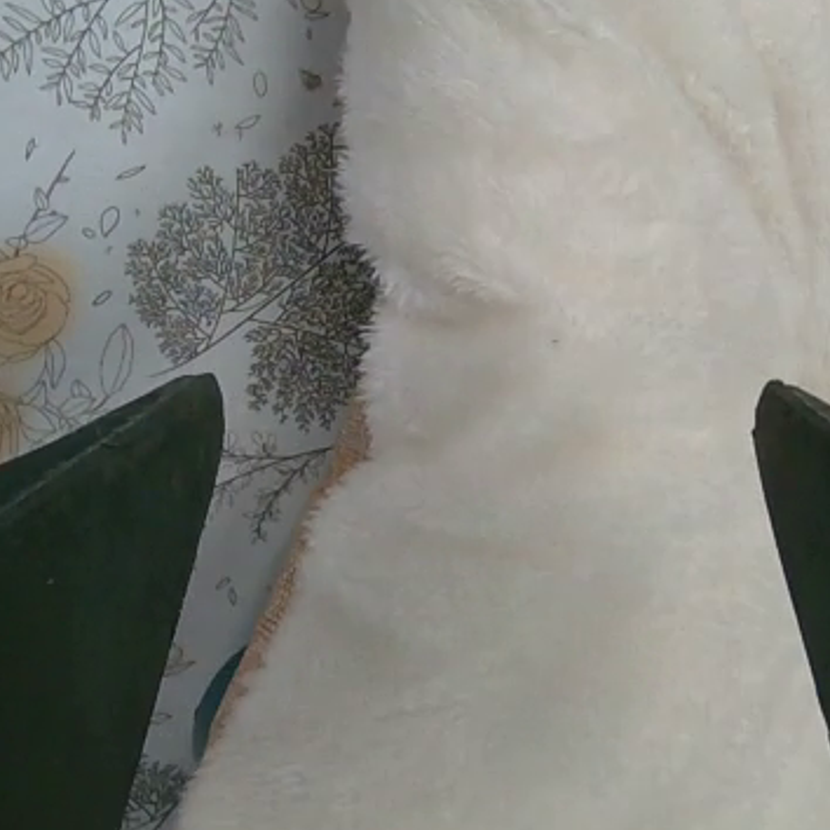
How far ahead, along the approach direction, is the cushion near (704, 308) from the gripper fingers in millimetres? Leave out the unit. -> 54
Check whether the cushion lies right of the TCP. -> yes
